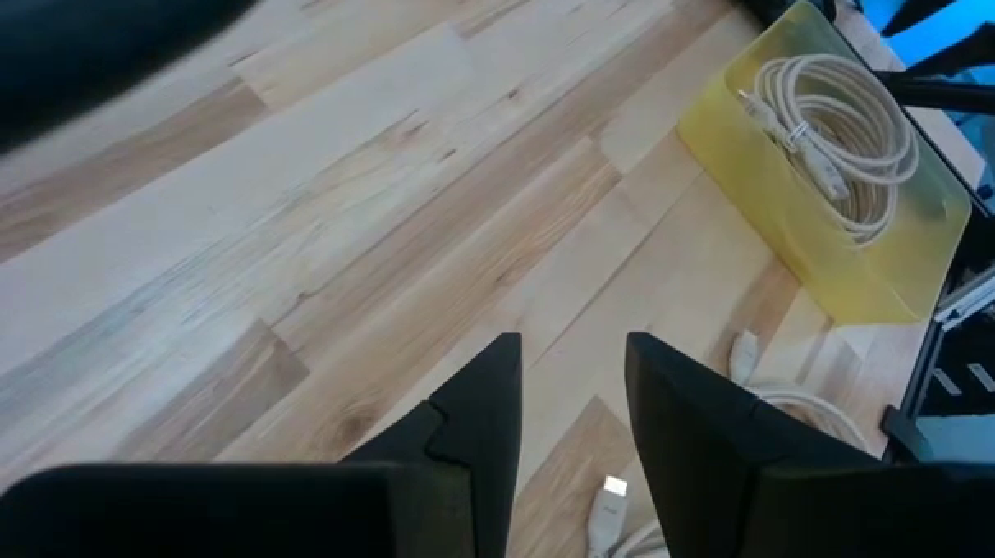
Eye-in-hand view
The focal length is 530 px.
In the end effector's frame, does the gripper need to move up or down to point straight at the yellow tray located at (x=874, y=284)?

Down.

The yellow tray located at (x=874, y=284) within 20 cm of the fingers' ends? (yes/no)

No.

